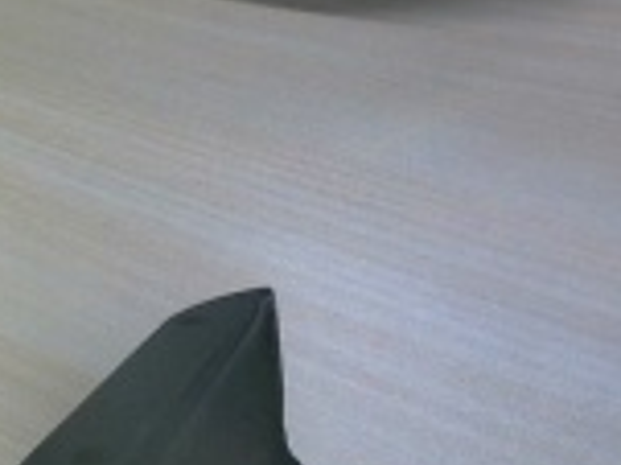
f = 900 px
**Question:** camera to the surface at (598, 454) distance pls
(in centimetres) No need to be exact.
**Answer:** The surface at (598, 454) sits 13cm from the camera.

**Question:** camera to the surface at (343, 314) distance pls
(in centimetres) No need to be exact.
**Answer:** The surface at (343, 314) sits 16cm from the camera.

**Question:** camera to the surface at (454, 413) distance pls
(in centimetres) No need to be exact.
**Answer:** The surface at (454, 413) sits 14cm from the camera.

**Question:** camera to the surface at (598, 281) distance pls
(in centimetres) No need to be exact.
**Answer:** The surface at (598, 281) sits 14cm from the camera.

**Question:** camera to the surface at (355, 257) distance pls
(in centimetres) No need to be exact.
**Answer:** The surface at (355, 257) sits 17cm from the camera.

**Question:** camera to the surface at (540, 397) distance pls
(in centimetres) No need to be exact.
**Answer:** The surface at (540, 397) sits 14cm from the camera.

